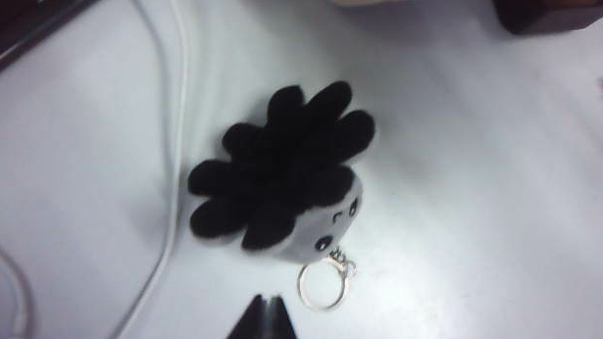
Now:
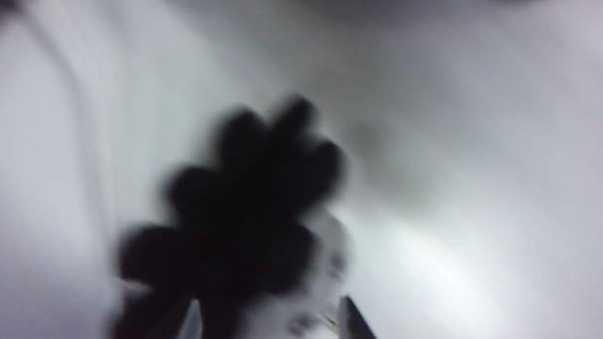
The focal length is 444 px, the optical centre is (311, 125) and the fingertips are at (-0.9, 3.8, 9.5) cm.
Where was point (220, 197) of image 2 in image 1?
[272, 145]
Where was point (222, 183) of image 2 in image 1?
[275, 136]
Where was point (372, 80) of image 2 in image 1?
[392, 83]
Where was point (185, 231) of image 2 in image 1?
[241, 165]
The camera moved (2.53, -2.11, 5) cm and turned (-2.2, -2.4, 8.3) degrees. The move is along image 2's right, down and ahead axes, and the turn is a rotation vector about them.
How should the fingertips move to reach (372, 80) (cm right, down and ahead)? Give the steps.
Same point in image 1: (392, 83)
Lens distortion: small
With the camera's turn undone = (392, 83) rotated by (2.2, 2.4, -8.3) degrees = (403, 53)
Disparity in x = 403 - 372 = 31 px
Pixels from centre = 403 - 311 = 92 px
Depth = (focal length * move right - pixels from centre * move ahead) / disparity = (444 * 2.53 - 92 * 5) / 31 = (1123.32 - 460) / 31 = 663.32 / 31 = 21.4 cm
Right of the camera = (x - centre x) * depth / focal length = (372 - 311) * 21.4 / 444 = 2.9 cm
Down from the camera = (y - centre y) * depth / focal length = (80 - 125) * 21.4 / 444 = -2.2 cm
From the fingertips = (right, down, depth) - fingertips = (2.9, -2.2, 21.4) - (-0.9, 3.8, 9.5) = (3.8, -6.0, 11.9) cm
Between the fingers? no
